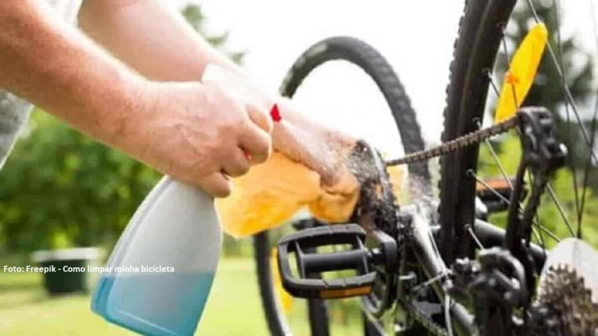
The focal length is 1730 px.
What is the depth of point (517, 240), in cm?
148.1
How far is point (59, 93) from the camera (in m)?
1.479
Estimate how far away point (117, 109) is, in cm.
149.1
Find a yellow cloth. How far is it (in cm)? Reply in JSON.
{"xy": [288, 196], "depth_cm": 179.0}
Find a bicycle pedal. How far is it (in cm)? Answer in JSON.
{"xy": [326, 262], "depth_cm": 175.1}
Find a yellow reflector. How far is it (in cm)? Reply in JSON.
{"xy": [521, 72], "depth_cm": 165.3}
